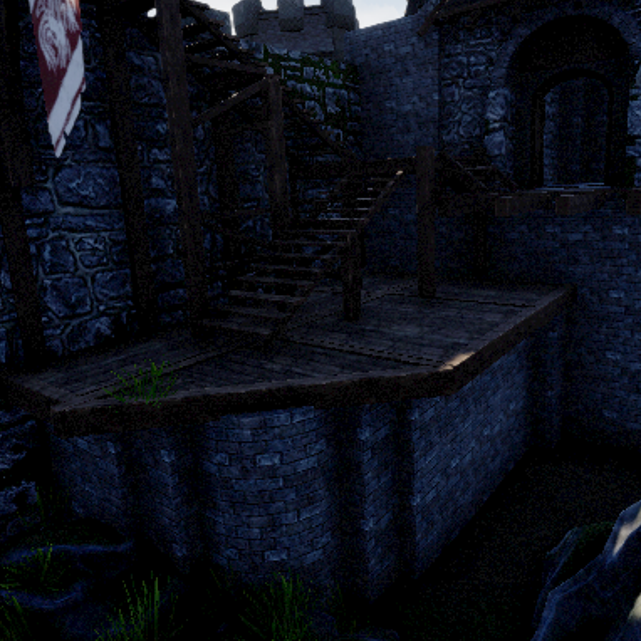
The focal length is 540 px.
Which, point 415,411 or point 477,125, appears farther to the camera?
point 477,125

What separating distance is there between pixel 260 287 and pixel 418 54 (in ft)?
24.8

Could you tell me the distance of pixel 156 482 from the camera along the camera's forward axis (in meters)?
8.01

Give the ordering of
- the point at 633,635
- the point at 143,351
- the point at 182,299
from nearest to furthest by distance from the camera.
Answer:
1. the point at 633,635
2. the point at 143,351
3. the point at 182,299

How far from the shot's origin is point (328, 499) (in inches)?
319

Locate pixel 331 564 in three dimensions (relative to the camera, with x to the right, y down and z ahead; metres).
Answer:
(0.17, 3.70, 8.35)

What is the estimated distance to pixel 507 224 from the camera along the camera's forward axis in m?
13.6

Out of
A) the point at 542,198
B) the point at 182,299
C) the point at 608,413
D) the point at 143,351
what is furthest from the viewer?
the point at 608,413

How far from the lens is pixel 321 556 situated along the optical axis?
8159mm

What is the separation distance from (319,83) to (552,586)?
12325 mm

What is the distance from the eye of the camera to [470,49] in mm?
13276

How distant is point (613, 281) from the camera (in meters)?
12.4

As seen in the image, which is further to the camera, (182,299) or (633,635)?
(182,299)

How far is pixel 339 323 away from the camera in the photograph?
10.7 meters

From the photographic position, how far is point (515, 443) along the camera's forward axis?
12704 millimetres

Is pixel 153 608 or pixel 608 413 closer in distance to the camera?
pixel 153 608

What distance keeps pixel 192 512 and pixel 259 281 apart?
13.1 ft

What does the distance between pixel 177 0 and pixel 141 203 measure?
11.7ft

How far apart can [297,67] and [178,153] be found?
239 inches

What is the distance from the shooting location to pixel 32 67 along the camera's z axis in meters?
8.58

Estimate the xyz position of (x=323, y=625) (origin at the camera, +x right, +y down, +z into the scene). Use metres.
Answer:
(0.04, 4.08, 7.41)

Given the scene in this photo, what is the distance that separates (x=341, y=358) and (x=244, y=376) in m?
1.60

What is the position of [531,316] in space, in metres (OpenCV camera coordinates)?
(4.09, -0.09, 10.37)
